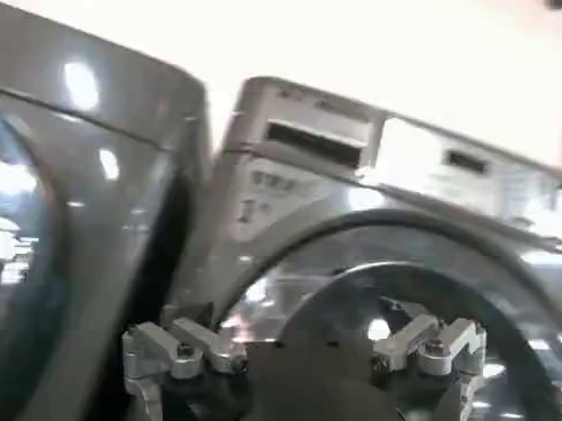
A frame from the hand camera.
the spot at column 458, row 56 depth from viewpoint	1.6 m.
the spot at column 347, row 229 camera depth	0.5 m.
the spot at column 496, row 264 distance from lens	0.6 m.
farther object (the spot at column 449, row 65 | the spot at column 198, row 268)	The spot at column 449, row 65.
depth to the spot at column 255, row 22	1.5 m.
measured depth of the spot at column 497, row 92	1.6 m.
